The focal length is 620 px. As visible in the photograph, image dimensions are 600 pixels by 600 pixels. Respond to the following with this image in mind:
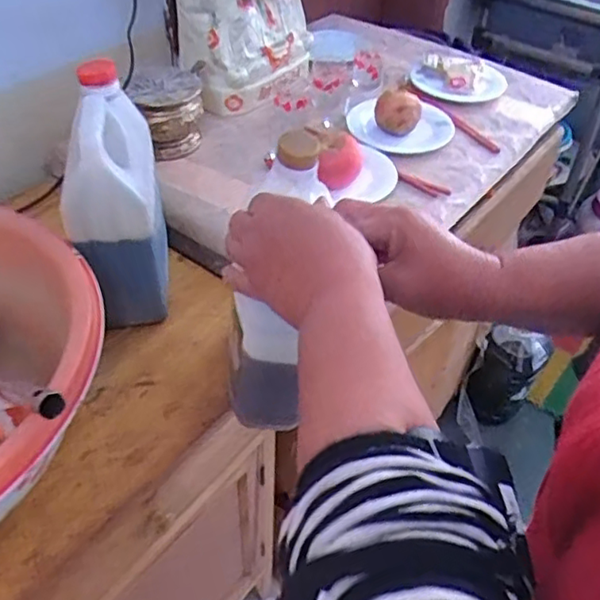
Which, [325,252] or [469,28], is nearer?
[325,252]

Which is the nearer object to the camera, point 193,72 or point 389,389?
point 389,389

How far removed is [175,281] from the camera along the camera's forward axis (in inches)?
28.57

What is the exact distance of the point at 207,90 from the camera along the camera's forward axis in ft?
2.875

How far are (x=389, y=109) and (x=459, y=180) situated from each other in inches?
5.29

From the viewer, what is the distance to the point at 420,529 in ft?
0.738

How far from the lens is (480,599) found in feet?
0.682

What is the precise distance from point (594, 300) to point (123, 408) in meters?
0.432

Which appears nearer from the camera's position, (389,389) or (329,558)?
(329,558)

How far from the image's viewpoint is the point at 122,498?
540mm

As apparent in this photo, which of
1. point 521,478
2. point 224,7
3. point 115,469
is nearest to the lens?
point 115,469

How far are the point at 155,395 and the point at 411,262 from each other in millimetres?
330

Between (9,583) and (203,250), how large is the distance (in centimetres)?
43.7

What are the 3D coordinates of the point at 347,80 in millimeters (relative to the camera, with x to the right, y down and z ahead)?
(78, -363, 1030)

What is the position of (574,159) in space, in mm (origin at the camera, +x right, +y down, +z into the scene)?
(799, -411, 1815)

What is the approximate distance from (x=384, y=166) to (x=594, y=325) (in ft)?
1.423

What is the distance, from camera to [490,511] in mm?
247

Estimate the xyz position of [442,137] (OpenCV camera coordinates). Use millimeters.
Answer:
(207, -235, 904)

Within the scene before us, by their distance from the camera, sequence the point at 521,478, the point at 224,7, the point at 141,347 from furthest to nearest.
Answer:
the point at 521,478 → the point at 224,7 → the point at 141,347

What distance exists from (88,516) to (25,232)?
0.857 ft

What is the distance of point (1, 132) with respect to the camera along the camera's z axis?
2.511ft

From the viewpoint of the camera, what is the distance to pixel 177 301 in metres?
0.711

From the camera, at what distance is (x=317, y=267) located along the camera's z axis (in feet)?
1.171
